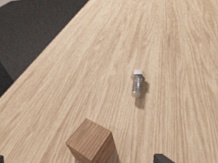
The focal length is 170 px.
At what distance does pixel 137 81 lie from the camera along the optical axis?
0.250 meters

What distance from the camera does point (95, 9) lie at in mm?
553

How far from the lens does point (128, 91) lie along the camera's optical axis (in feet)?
0.852

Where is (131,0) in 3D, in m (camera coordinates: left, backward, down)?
(-0.071, -0.551, -0.261)

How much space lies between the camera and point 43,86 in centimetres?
30.1

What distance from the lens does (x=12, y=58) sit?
220.3 cm

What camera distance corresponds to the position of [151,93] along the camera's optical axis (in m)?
0.250

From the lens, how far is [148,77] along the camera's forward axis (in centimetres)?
27.4

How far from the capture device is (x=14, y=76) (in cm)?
187.6

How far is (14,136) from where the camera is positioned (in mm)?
231
